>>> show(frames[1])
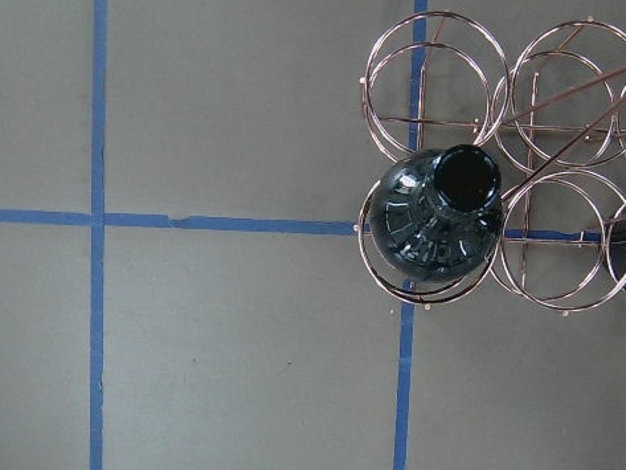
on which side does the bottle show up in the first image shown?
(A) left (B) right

B

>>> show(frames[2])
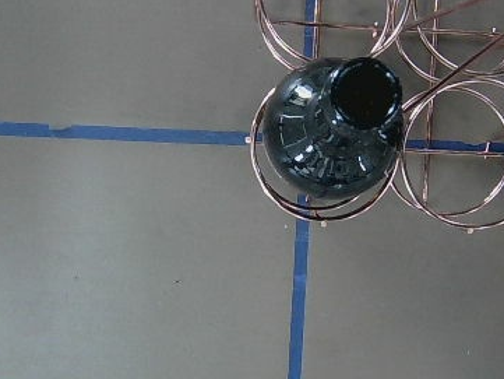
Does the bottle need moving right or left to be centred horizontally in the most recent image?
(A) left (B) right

A

